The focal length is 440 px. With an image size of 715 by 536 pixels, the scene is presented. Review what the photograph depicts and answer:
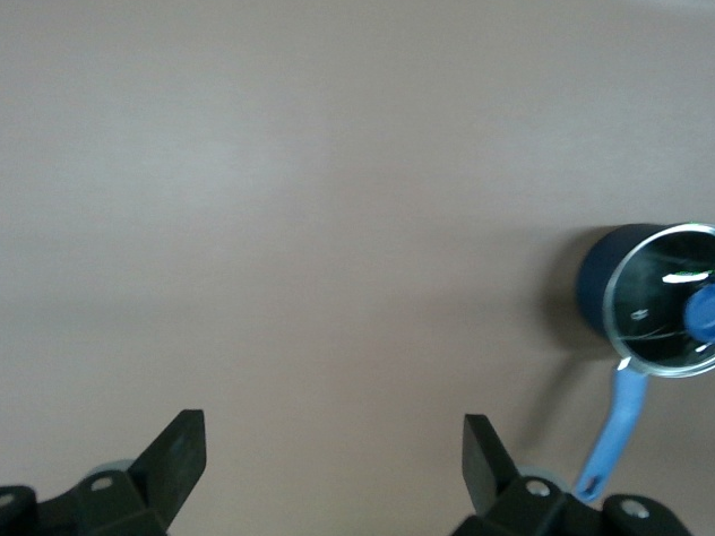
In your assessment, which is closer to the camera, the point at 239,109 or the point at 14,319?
the point at 239,109

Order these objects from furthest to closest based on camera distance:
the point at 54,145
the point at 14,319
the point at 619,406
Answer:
the point at 14,319, the point at 54,145, the point at 619,406

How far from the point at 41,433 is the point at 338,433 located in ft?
1.357

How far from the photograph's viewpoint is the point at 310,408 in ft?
1.942

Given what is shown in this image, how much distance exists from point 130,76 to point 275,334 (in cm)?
36.0

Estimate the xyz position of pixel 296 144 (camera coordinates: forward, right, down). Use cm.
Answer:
(53.6, -7.3, -15.1)

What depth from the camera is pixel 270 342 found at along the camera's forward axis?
57.7cm

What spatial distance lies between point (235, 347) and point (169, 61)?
36.2cm

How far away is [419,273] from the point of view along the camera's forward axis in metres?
0.559

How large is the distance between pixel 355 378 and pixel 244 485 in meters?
0.226

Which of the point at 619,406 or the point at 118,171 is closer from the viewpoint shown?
the point at 619,406

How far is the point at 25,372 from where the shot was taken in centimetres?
59.1

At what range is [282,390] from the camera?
1.930ft

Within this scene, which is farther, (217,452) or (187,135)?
(217,452)

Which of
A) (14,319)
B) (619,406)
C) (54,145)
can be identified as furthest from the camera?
(14,319)

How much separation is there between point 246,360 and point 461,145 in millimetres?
389

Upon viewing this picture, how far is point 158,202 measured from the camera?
0.550m

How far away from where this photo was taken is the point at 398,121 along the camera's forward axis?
52.9 cm

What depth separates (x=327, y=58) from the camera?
1.704ft

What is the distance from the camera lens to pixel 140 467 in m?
0.115

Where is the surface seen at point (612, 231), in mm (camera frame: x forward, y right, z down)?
(537, 316, -46)

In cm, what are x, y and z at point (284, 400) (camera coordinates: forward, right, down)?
(59.1, -9.8, 18.0)

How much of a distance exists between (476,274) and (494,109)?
0.202m
